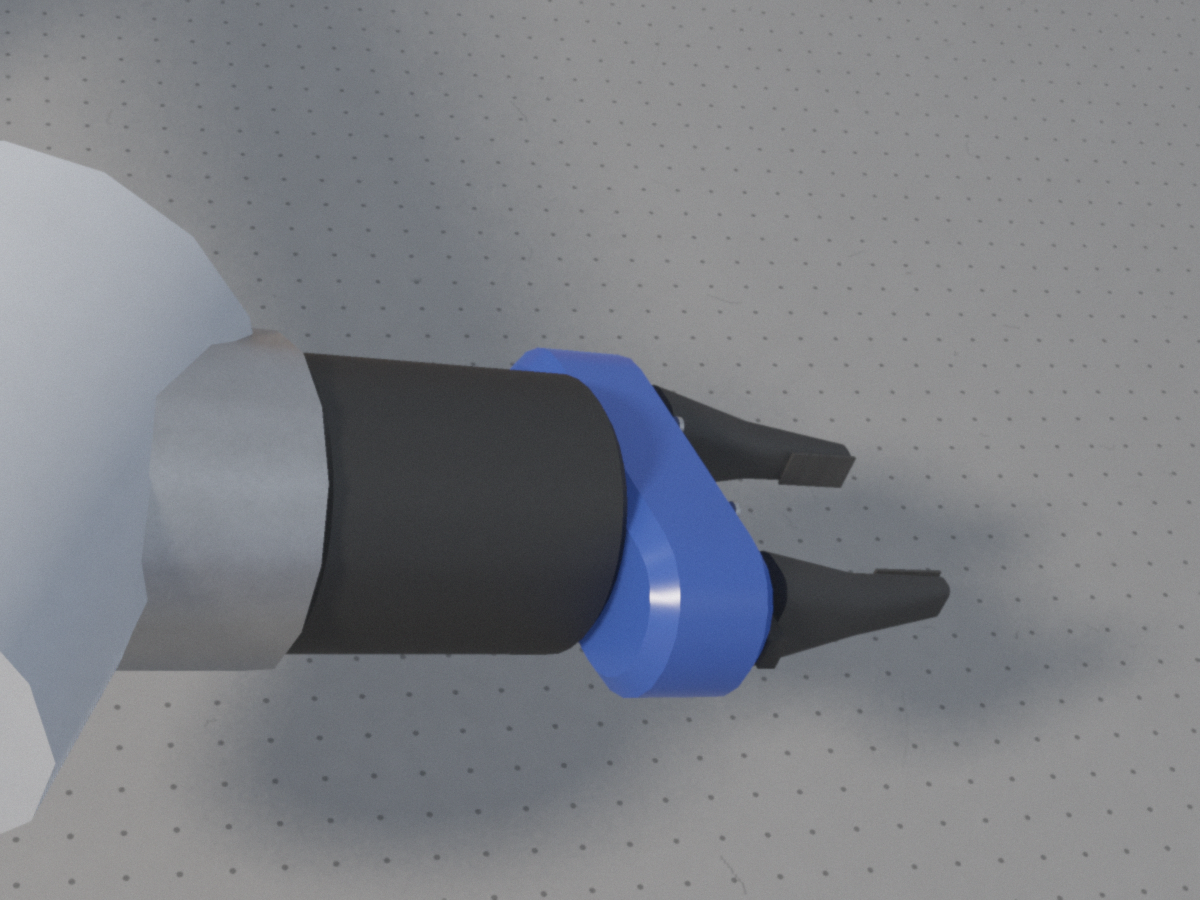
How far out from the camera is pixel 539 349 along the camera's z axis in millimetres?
515

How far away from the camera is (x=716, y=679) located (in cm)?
46.6

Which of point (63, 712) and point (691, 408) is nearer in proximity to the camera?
point (63, 712)

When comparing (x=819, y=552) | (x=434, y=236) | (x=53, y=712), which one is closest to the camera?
(x=53, y=712)

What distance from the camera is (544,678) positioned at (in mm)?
631

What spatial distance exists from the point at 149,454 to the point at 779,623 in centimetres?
15.9

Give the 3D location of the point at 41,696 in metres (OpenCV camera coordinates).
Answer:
(-0.102, 0.045, 0.366)

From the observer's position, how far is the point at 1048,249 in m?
0.84

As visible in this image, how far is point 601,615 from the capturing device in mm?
472

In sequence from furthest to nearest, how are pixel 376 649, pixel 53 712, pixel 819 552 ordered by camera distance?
pixel 819 552 → pixel 376 649 → pixel 53 712

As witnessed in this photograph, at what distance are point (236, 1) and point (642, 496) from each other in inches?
18.10

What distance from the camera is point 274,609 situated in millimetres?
421

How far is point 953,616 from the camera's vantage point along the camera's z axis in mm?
685

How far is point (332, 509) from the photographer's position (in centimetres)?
42.4

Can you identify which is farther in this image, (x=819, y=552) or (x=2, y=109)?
(x=2, y=109)

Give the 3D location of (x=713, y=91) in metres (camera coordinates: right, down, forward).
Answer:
(0.049, -0.155, 0.873)

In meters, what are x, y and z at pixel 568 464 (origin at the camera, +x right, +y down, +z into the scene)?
(-0.007, 0.003, 0.455)

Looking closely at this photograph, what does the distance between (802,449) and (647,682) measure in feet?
0.37

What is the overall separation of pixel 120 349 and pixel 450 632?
102mm

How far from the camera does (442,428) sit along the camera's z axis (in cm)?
44.2

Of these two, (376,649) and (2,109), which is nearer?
(376,649)

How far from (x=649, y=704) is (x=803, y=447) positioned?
12.3 cm

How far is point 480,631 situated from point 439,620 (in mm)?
13
